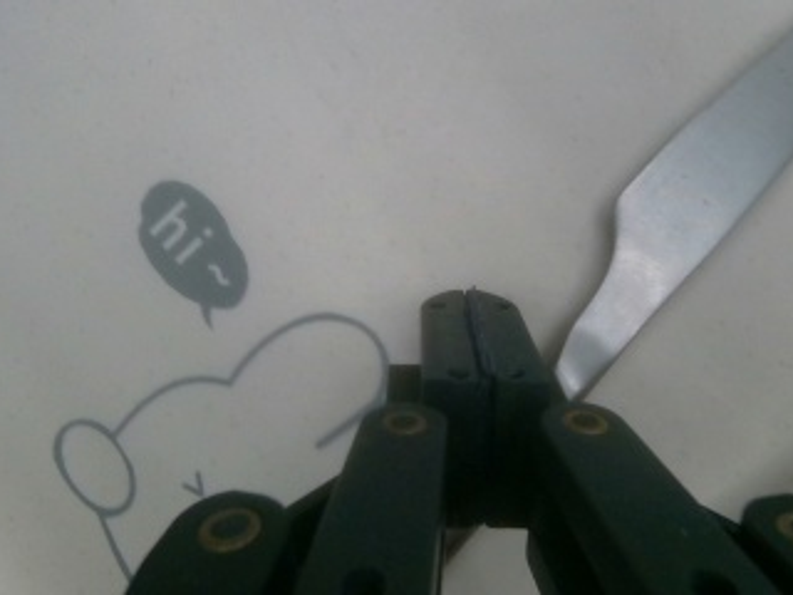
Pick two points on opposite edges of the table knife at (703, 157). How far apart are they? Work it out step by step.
Actual size ≈ 2.1 cm
Edges: (676, 134), (752, 201)
Apparent size = √((752 - 676)² + (201 - 134)²) = 101 px
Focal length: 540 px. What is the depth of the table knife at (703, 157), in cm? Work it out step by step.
Depth = focal length · actual size / apparent size = 540 · 2.1 / 101 = 11.2 cm
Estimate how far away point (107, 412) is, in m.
0.12
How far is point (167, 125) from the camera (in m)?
0.12
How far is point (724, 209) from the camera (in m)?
0.11
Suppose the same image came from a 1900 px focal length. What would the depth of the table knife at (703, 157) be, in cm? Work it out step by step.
Depth = focal length · actual size / apparent size = 1900 · 2.1 / 101 = 39.5 cm
